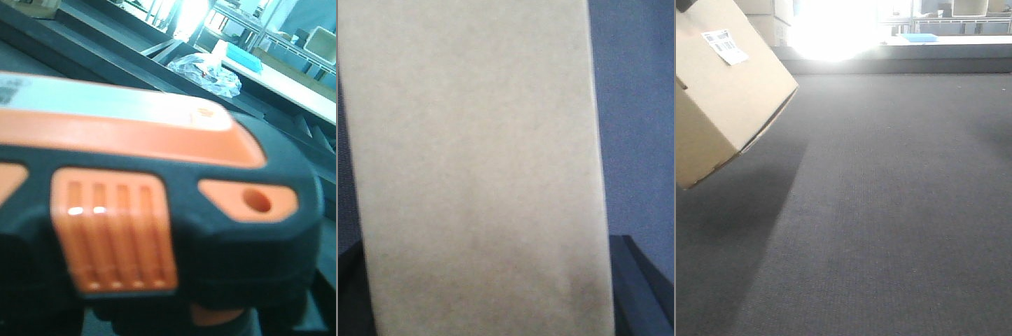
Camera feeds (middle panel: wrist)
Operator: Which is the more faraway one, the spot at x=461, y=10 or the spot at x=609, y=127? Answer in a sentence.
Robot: The spot at x=609, y=127 sits farther back.
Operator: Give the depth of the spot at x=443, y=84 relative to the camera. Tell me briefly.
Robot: Looks like 3.0 inches.
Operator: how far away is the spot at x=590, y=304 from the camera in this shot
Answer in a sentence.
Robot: The depth is 3.1 inches.
